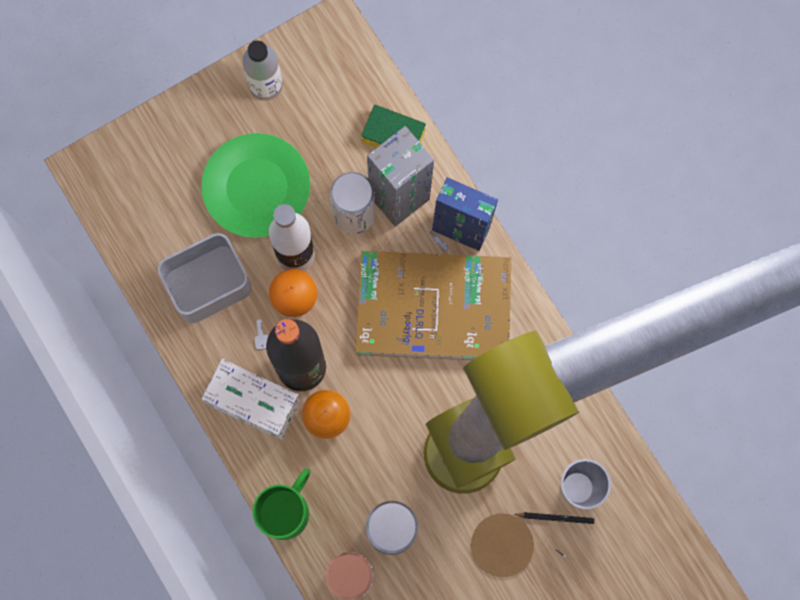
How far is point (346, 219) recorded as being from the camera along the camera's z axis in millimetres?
1961

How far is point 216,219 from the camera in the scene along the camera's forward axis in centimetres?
202.9

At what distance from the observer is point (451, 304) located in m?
1.993

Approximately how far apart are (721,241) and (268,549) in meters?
1.152

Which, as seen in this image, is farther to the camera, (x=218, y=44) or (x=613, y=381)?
(x=218, y=44)

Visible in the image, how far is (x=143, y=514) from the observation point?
169.3 centimetres

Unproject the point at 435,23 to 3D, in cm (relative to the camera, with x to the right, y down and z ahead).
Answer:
(7.9, -61.2, 287.5)

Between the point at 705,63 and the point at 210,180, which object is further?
the point at 705,63

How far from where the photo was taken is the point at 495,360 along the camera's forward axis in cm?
137.2

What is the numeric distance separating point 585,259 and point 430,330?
2.838 ft

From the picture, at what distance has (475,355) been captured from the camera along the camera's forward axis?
6.486 ft

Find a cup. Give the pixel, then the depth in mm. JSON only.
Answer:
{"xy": [585, 484], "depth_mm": 1961}

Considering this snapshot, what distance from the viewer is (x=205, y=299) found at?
2.016 meters

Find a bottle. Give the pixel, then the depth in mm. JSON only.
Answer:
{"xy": [296, 354], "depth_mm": 1773}

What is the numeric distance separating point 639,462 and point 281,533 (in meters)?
0.551

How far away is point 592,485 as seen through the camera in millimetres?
1958

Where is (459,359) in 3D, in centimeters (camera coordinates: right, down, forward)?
(9.2, 9.2, 200.3)

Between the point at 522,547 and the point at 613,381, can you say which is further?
the point at 522,547

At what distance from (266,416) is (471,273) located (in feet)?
1.261
